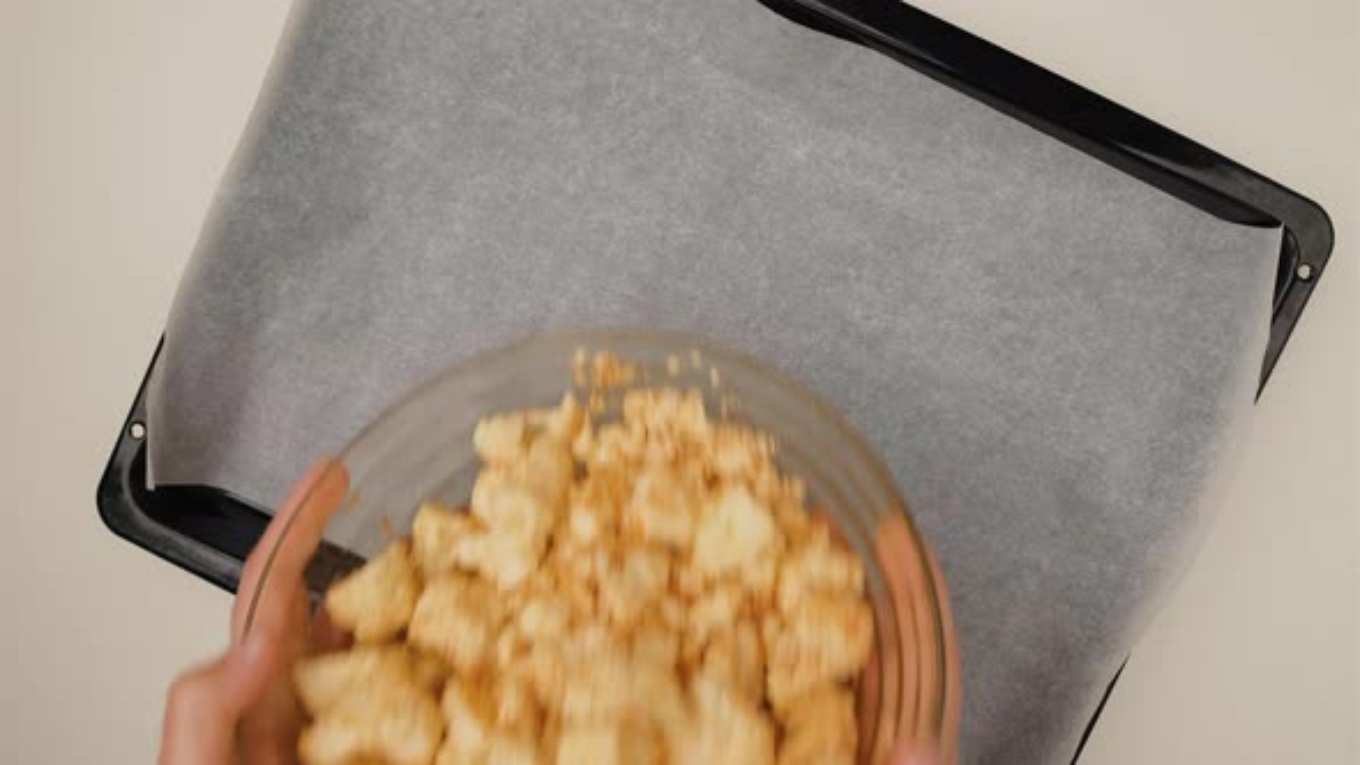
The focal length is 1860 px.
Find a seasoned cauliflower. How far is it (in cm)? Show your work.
Position in the image: (351, 673)
Edges: (293, 687), (413, 662)
Apparent span = √((413 - 293)² + (687 - 662)²) = 123 px
Physical span ≈ 4.2 cm
Depth = focal length × physical span / apparent span = 1860 × 4.2 / 123 = 63.5 cm
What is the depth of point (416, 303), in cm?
78.0
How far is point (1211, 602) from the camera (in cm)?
76.5
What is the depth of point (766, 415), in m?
0.707
